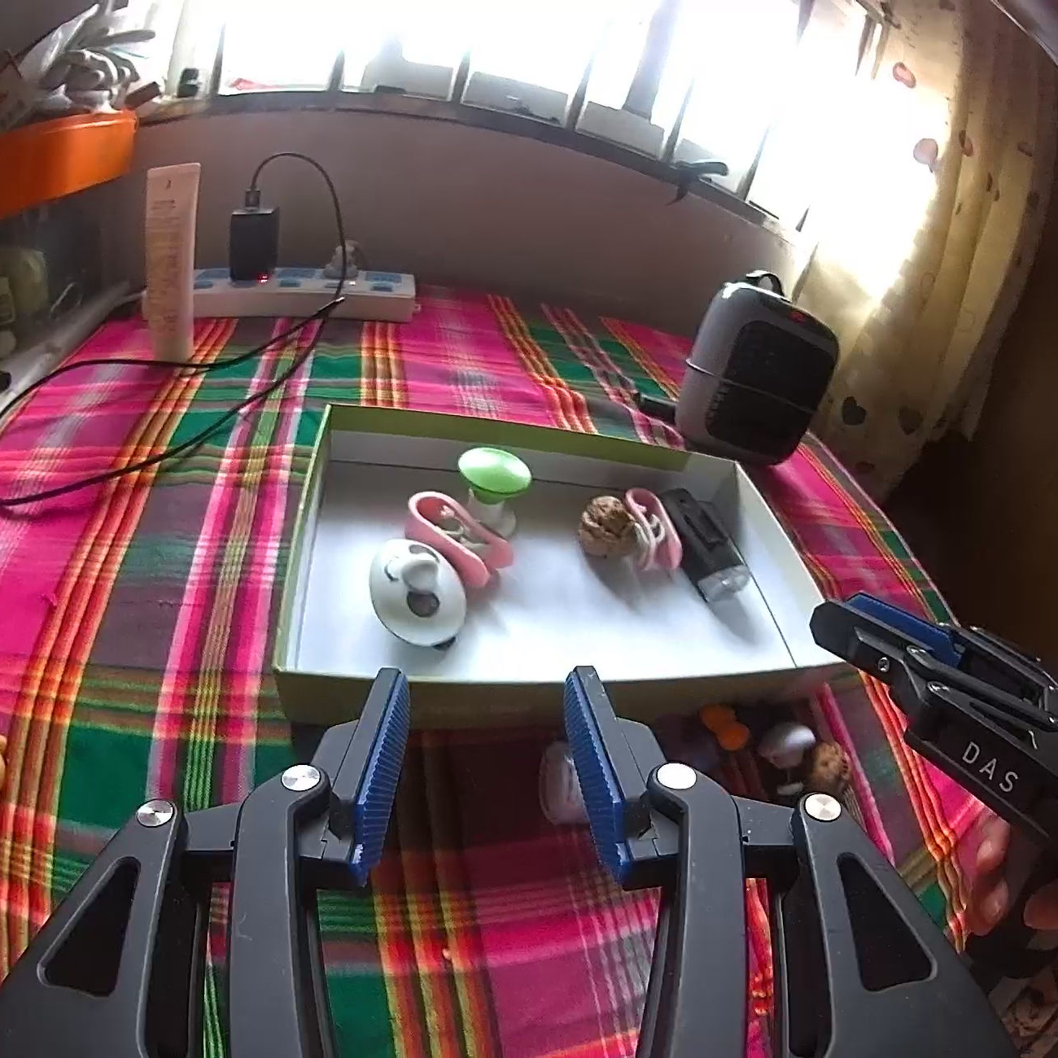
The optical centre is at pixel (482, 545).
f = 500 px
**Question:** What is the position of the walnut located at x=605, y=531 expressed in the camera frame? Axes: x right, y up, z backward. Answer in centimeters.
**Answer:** (5.5, 1.0, -22.4)

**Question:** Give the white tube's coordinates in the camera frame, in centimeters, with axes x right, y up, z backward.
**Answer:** (-20.0, 23.5, -20.7)

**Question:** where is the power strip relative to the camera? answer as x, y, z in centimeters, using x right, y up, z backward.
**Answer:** (-16.3, 22.1, -36.2)

